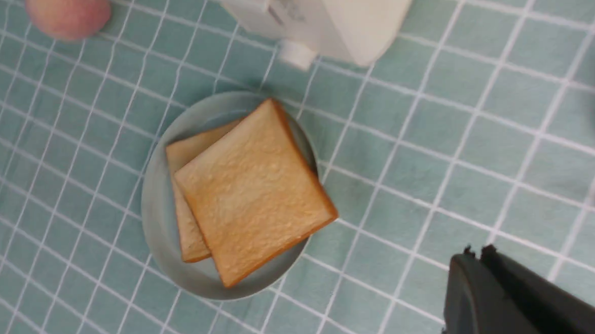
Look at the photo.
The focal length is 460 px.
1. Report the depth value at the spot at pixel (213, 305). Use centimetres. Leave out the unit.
44.2
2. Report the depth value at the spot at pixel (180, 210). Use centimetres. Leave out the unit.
43.9
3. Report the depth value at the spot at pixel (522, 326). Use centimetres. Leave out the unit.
8.4
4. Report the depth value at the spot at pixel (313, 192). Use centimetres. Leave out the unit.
36.8
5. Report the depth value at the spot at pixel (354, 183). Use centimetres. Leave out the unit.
40.2
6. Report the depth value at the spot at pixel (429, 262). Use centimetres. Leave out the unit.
37.2
